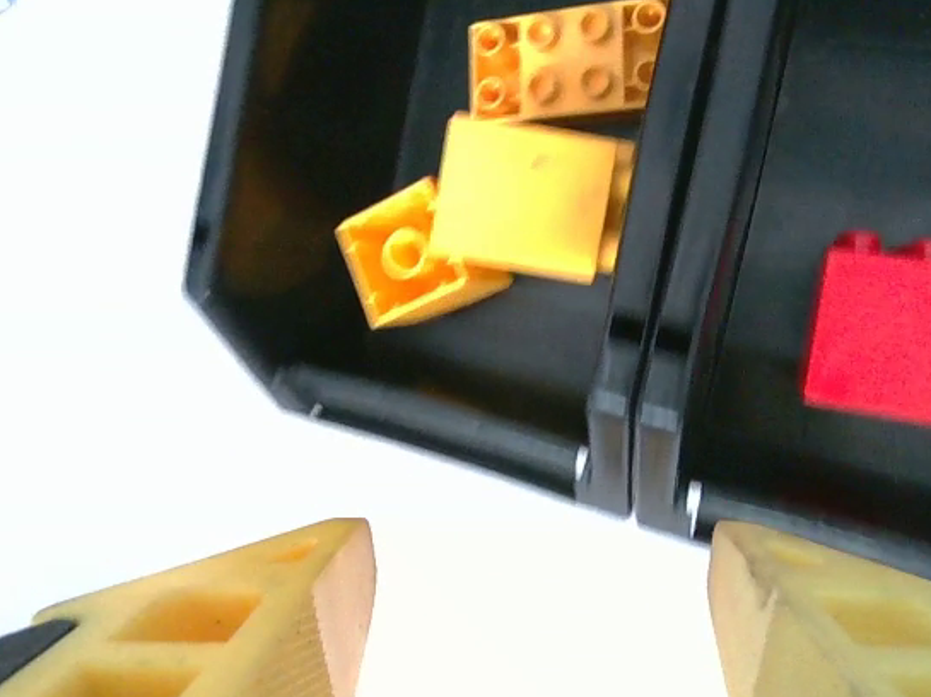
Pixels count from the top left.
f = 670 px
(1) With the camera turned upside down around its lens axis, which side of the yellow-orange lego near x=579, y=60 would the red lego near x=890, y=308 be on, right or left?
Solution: Left.
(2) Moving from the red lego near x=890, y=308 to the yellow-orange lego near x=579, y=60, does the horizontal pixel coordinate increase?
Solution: No.
